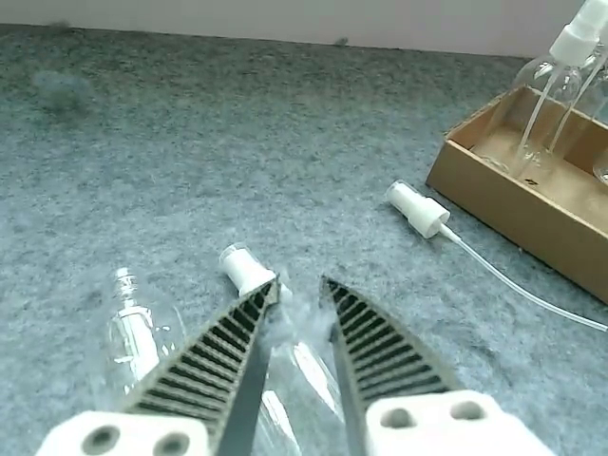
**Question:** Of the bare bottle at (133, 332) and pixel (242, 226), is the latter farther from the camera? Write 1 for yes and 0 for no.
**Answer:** 1

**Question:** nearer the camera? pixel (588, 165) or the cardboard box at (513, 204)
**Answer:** The cardboard box at (513, 204).

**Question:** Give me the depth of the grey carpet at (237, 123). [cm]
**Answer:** 33.3 cm.

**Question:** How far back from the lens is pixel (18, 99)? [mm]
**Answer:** 301 mm.

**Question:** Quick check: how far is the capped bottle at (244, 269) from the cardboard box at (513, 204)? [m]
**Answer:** 0.185 m.

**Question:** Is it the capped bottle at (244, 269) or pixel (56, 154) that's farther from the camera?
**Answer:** Pixel (56, 154).

